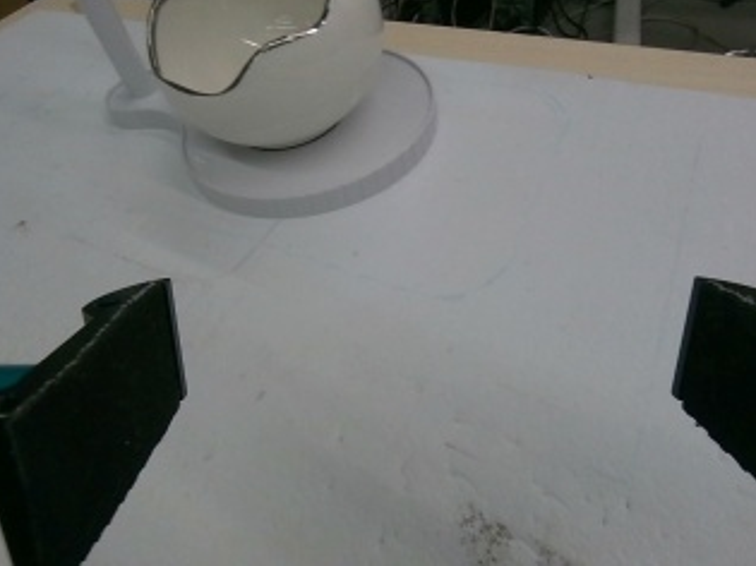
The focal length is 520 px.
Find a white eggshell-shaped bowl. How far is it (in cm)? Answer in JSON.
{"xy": [265, 56], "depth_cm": 24.6}
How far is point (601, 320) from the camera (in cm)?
23.1
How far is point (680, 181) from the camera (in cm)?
27.6
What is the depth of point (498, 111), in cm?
33.5
